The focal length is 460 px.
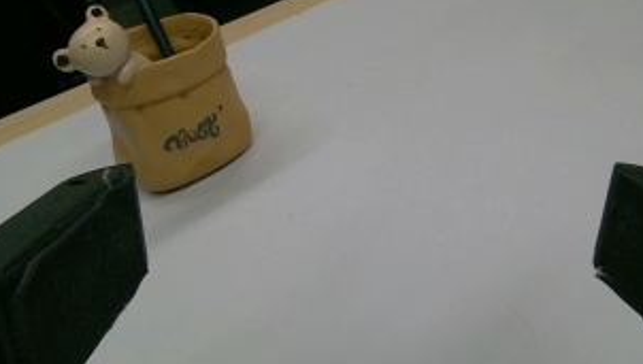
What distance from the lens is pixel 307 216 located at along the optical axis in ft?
0.80

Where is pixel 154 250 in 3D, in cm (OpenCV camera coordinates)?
(-8.8, 3.6, 24.6)

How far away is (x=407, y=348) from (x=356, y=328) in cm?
2.2

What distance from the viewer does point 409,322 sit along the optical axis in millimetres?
188

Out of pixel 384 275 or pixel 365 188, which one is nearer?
pixel 384 275

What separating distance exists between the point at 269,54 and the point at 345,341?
0.918 ft

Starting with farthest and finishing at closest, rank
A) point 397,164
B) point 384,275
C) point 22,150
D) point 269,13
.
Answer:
point 269,13, point 22,150, point 397,164, point 384,275

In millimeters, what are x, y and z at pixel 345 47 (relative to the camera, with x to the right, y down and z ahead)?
(21, -111, 383)

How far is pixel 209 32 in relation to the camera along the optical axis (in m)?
0.27

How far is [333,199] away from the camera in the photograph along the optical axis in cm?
25.0

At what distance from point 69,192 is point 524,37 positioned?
34.8 cm

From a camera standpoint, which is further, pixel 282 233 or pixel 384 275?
pixel 282 233

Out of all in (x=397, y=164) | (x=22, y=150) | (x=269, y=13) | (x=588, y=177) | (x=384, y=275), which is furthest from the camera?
(x=269, y=13)

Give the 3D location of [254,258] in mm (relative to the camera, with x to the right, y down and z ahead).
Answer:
(-33, 38, 228)

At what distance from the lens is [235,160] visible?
293 millimetres

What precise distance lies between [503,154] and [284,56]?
8.29 inches

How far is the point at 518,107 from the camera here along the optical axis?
0.28 m

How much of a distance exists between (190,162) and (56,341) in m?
0.21

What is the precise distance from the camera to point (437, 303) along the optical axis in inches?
7.56

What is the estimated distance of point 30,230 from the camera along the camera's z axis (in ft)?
0.22

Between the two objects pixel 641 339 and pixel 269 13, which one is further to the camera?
pixel 269 13

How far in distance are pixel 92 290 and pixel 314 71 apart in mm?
306

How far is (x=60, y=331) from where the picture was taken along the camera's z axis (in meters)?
0.07
